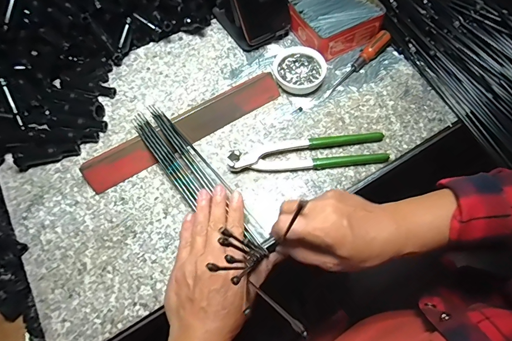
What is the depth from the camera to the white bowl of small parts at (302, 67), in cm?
48.5
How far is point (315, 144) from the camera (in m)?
0.417
